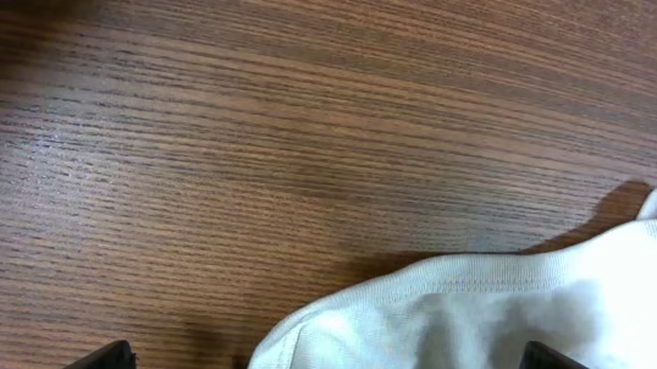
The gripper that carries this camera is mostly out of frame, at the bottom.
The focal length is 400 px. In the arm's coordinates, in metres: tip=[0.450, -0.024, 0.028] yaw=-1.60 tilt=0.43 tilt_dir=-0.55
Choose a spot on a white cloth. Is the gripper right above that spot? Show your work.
White cloth: pixel (385, 365)
Where the gripper would land: (303, 316)
Offset right in the image ~ 0.030 m
Offset up in the image ~ -0.021 m
Image right, in the arm's axes = (cos(yaw), sin(yaw)) = (cos(-1.60), sin(-1.60)) = (-0.029, -1.000)
Image up, in the arm's axes = (-sin(yaw), cos(yaw)) = (1.000, -0.029)
Move = offset right * image right + offset up * image up = 0.030 * (-0.029, -1.000) + (-0.021) * (1.000, -0.029) = (-0.022, -0.029) m
Goal = tip + move = (0.450, -0.024) + (-0.022, -0.029) = (0.428, -0.053) m
Length of the move = sqrt((-0.022)**2 + (-0.029)**2) = 0.036 m
Lined up (within 0.02 m)? 0.036 >= 0.02, so no
